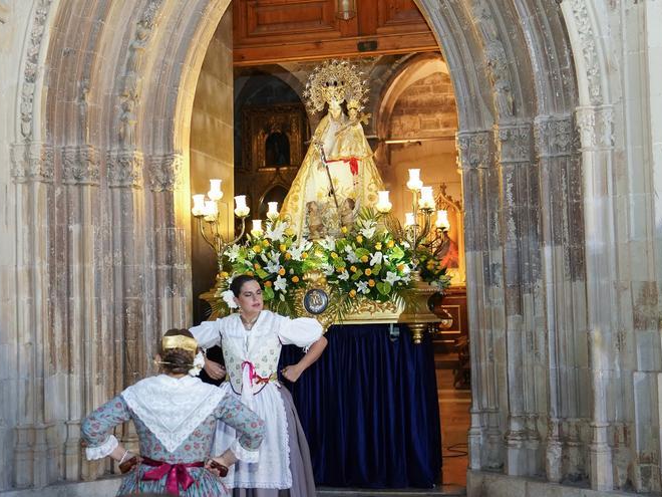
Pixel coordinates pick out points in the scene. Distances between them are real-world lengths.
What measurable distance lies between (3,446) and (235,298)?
2.24 metres

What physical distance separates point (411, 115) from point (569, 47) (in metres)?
8.51

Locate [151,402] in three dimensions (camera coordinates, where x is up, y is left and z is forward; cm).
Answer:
(-64, 75, 483)

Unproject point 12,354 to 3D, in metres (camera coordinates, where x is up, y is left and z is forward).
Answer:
(-0.73, 2.19, 7.91)

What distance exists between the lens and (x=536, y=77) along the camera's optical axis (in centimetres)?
755

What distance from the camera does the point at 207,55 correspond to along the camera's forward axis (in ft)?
33.5

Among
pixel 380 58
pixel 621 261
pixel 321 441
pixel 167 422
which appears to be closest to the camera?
pixel 167 422

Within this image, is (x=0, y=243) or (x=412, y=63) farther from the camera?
(x=412, y=63)

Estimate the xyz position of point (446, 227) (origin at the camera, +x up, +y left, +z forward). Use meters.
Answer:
(0.16, -0.89, 8.89)

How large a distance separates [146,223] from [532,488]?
352cm

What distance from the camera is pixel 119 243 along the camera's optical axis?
28.3ft

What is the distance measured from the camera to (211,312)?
9.20 metres

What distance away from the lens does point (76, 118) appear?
835 centimetres

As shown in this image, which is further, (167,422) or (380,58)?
(380,58)

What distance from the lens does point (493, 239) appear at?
803 centimetres

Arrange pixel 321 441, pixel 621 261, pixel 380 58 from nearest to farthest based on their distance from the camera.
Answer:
pixel 621 261
pixel 321 441
pixel 380 58

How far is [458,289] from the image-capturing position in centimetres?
1507

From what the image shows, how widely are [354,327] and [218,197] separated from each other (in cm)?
158

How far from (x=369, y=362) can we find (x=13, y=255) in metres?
2.66

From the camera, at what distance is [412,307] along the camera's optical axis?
843 centimetres

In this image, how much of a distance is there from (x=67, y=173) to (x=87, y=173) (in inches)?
5.7

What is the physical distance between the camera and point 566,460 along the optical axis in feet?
24.3
